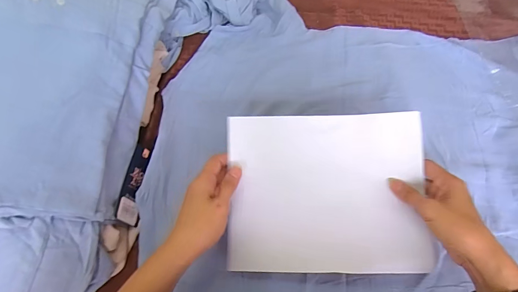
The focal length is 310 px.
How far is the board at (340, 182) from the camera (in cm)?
41.0
